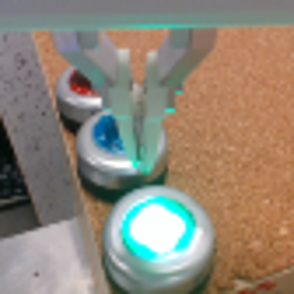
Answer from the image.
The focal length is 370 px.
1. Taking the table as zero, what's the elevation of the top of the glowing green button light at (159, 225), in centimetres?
4.0 centimeters
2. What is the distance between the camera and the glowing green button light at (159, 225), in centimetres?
21.7 centimeters
